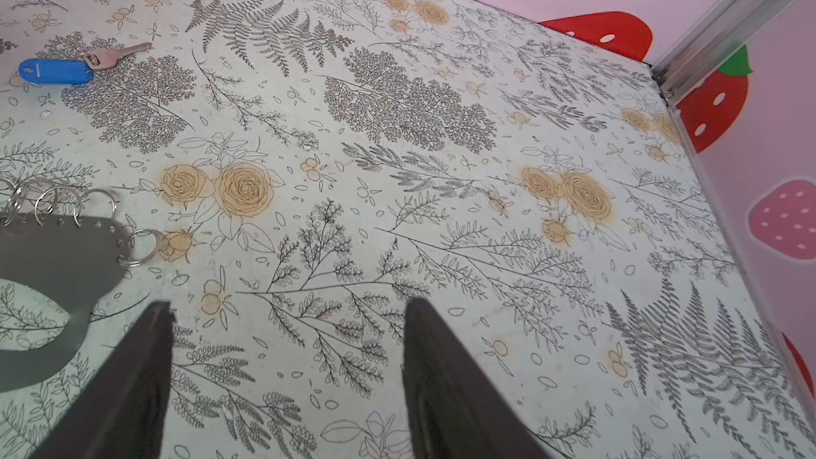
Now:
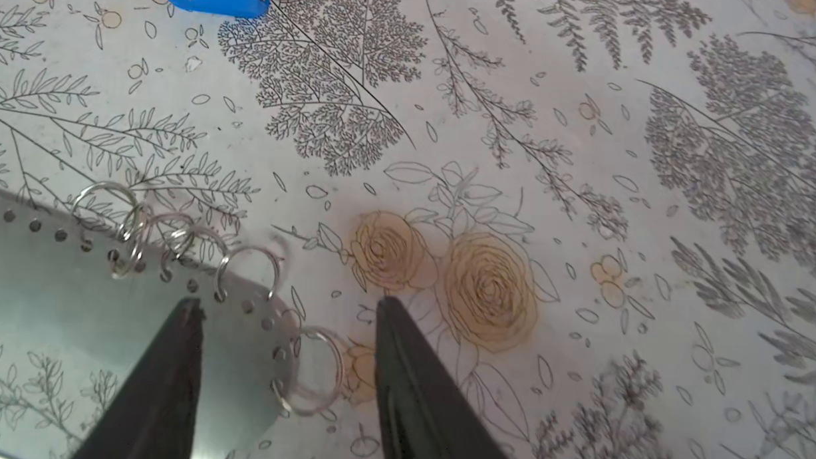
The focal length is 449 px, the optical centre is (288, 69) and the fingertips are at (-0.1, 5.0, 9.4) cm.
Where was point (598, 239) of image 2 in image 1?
[303, 151]
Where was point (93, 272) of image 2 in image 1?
out of view
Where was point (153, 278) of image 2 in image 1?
[32, 227]
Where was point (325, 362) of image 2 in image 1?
[150, 245]
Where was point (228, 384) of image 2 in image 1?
[89, 270]
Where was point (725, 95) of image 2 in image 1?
[364, 74]
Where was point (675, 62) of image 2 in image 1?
[337, 64]
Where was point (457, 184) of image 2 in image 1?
[222, 142]
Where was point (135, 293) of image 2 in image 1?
[20, 238]
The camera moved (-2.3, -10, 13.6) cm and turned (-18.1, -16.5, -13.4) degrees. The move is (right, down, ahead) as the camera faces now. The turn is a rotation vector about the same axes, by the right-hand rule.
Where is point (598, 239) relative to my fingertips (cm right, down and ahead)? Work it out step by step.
Match in image 1: (303, 151)
Lens distortion: small
With the camera's turn undone = (303, 151) rotated by (18.1, 16.5, 13.4) degrees = (433, 26)
Shift in y = 26 - 239 = -213 px
Pixels from centre = 26 - 69 = -43 px
Depth = (focal length × move down - pixels from centre × move ahead) / shift = (449 × (-10) - (-43) × 13.6) / (-213) = (-4490 - (-584.8)) / (-213) = -3905.2 / (-213) = 18.3 cm
Right of the camera ≈ 12.7 cm
Down from the camera ≈ 6.5 cm
From the fingertips = (right, down, depth) - fingertips = (12.7, 6.5, 18.3) - (-0.1, 5.0, 9.4) = (12.8, 1.5, 8.9) cm
Is that point where the fingertips would close? no
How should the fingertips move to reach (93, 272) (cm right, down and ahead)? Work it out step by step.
Match in image 1: out of view, so can't triangulate
Estimated depth ≈ 16.0 cm
Right of the camera ≈ -7.0 cm
Down from the camera ≈ 6.8 cm
From the fingertips = (right, down, depth) - fingertips = (-7.0, 6.8, 16.0) - (-0.1, 5.0, 9.4) = (-6.9, 1.8, 6.6) cm
Is that point where the fingertips would close? no
